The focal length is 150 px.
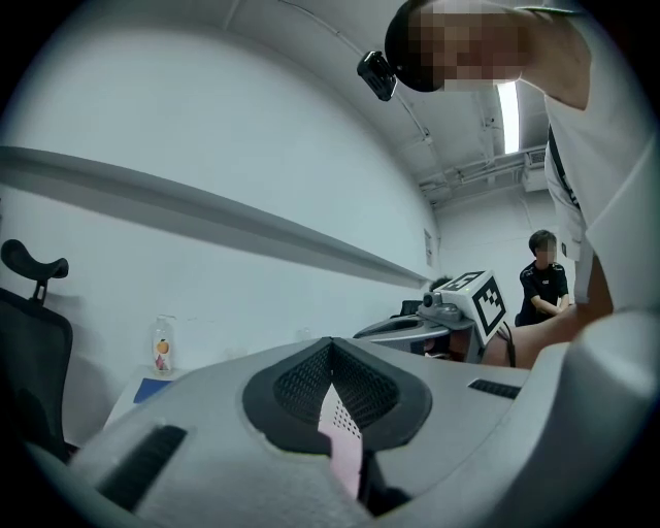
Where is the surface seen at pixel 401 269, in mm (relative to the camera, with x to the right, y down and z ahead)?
(755, 60, 1547)

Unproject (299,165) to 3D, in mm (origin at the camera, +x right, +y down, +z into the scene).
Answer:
(-162, -536, 761)

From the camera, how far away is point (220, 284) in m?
0.615

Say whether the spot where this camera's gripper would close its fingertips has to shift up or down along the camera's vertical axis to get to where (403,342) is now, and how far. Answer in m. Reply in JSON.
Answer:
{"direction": "down", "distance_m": 0.025}

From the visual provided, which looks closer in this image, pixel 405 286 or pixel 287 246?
pixel 287 246

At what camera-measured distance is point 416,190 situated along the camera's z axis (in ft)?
6.973

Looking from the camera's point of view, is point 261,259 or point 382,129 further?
point 382,129

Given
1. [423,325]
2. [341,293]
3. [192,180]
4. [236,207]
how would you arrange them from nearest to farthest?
[423,325], [192,180], [236,207], [341,293]

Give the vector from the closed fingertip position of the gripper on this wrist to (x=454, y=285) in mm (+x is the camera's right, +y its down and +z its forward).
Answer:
(166, -24, 73)

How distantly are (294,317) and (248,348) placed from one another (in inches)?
11.50

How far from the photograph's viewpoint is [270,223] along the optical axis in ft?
2.410

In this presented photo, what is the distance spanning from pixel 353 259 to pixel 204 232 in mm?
962

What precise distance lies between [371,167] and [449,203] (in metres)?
2.308

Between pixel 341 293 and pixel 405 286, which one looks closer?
pixel 341 293

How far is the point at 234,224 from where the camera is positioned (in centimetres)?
67.0

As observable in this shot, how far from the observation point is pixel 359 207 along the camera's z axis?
106.6 centimetres

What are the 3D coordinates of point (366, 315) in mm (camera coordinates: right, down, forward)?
(310, 426, 1248)

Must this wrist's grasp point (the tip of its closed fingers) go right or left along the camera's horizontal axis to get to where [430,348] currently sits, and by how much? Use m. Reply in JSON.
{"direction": "right", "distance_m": 0.104}

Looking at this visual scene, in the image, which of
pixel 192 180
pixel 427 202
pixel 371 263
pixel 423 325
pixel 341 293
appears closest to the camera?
pixel 423 325

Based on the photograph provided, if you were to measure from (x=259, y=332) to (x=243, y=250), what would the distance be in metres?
0.415

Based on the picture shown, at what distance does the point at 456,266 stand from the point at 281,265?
2.916 meters

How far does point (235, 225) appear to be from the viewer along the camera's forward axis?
26.47 inches

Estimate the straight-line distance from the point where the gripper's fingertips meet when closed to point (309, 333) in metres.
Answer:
0.875

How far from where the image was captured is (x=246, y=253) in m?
0.703

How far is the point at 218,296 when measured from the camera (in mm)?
604

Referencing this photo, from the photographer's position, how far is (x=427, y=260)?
2.062 m

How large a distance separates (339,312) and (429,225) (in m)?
2.279
